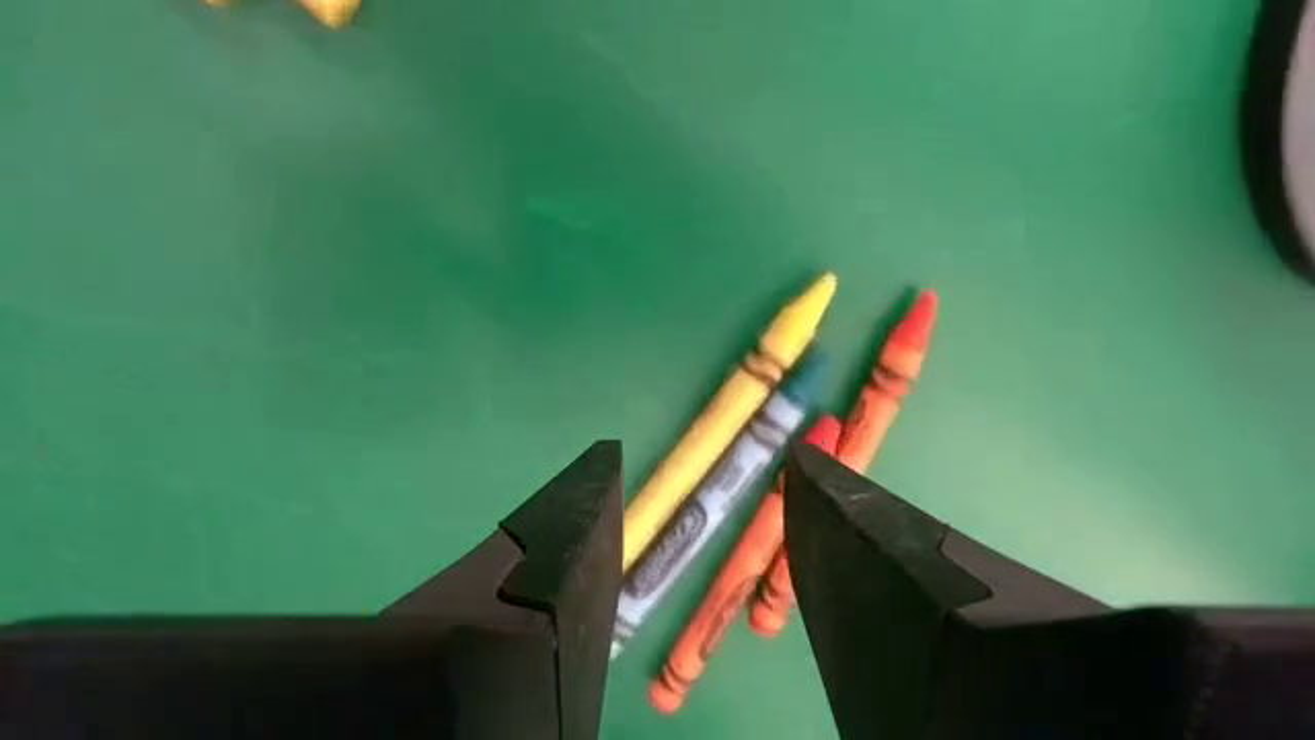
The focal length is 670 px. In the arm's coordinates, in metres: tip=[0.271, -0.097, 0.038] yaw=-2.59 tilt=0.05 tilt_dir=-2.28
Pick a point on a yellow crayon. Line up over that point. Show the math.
Yellow crayon: at (787, 338)
Where the gripper would land: (687, 379)
Offset right in the picture ≈ 0.022 m
Offset up in the picture ≈ 0.010 m
Picture right, in the arm's axes = (cos(yaw), sin(yaw)) = (cos(-2.59), sin(-2.59)) = (-0.852, -0.524)
Picture up, in the arm's axes = (-sin(yaw), cos(yaw)) = (0.524, -0.852)
Move = offset right × picture right + offset up × picture up = 0.022 × (-0.852, -0.524) + 0.010 × (0.524, -0.852) = (-0.014, -0.020) m
Target = tip + move = (0.271, -0.097) + (-0.014, -0.020) = (0.257, -0.117) m
Distance to move = √((-0.014)² + (-0.020)²) = 0.024 m
Lined up already (within 0.02 m)? 0.024 ≥ 0.02, so no
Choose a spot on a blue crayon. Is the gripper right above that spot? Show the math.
Blue crayon: at (742, 469)
Where the gripper would land: (687, 379)
Offset right in the picture ≈ 0.013 m
Offset up in the picture ≈ -0.021 m
Picture right, in the arm's axes = (cos(yaw), sin(yaw)) = (cos(-2.59), sin(-2.59)) = (-0.852, -0.524)
Picture up, in the arm's axes = (-sin(yaw), cos(yaw)) = (0.524, -0.852)
Move = offset right × picture right + offset up × picture up = 0.013 × (-0.852, -0.524) + (-0.021) × (0.524, -0.852) = (-0.022, 0.011) m
Target = tip + move = (0.271, -0.097) + (-0.022, 0.011) = (0.249, -0.086) m
Distance to move = √((-0.022)² + 0.011²) = 0.025 m
Lined up (within 0.02 m)? 0.025 ≥ 0.02, so no
